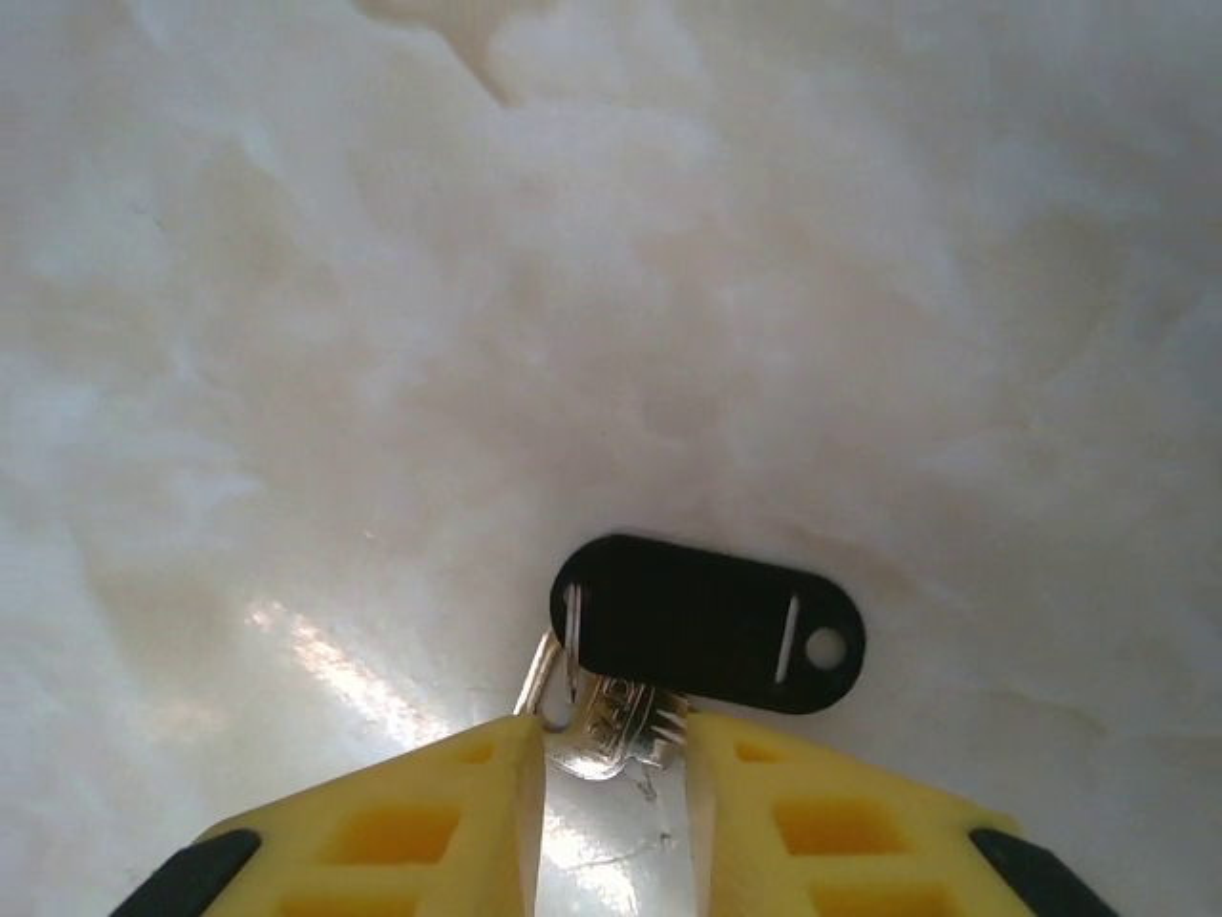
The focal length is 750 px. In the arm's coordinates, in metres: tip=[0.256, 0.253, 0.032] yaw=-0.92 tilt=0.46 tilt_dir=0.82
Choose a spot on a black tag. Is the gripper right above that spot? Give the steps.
Black tag: pixel (680, 619)
Spot straight below the gripper: (627, 693)
Gap right in the picture ≈ 0.008 m
Gap up in the picture ≈ 0.011 m
Picture right, in the arm's axes = (cos(yaw), sin(yaw)) = (cos(-0.92), sin(-0.92)) = (0.606, -0.796)
Picture up, in the arm's axes = (-sin(yaw), cos(yaw)) = (0.796, 0.606)
Move = gap right × picture right + gap up × picture up = 0.008 × (0.606, -0.796) + 0.011 × (0.796, 0.606) = (0.014, 0.000) m
Goal = tip + move = (0.256, 0.253) + (0.014, 0.000) = (0.270, 0.253) m
Length of the move = √(0.014² + 0.000²) = 0.014 m
Lined up (within 0.02 m)? 0.014 < 0.02, so yes
